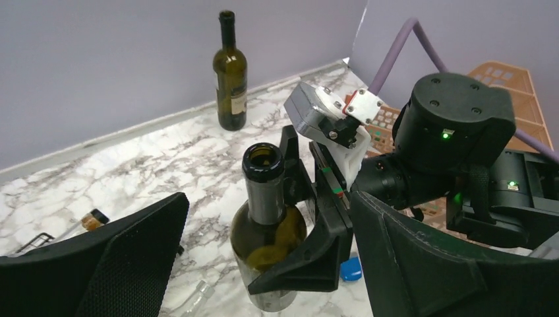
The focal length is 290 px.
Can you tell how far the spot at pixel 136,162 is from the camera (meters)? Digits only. 0.661
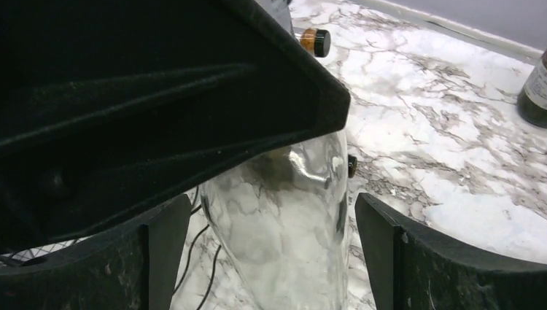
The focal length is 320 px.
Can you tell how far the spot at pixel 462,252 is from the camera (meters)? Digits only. 0.077
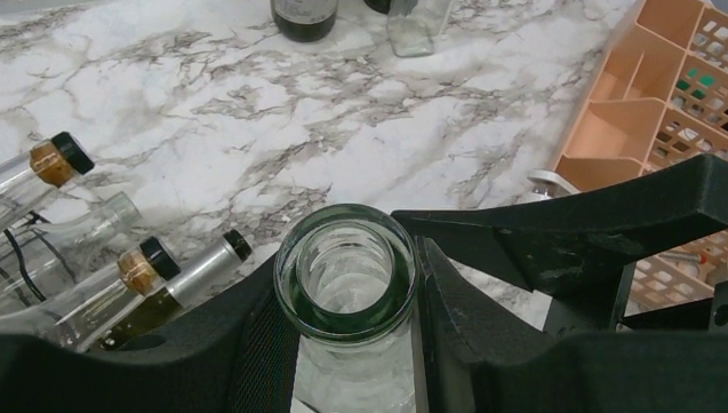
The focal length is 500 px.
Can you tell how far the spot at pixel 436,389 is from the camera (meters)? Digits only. 0.089
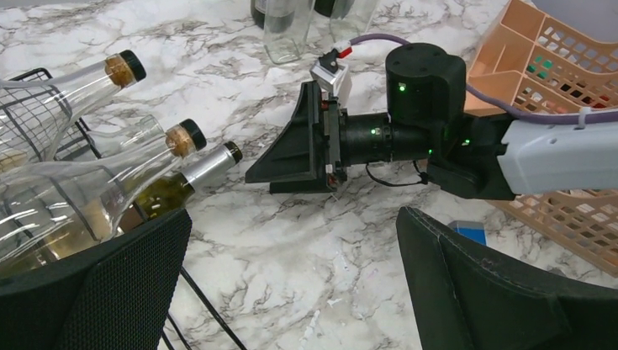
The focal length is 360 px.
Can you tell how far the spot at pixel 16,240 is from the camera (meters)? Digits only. 0.252
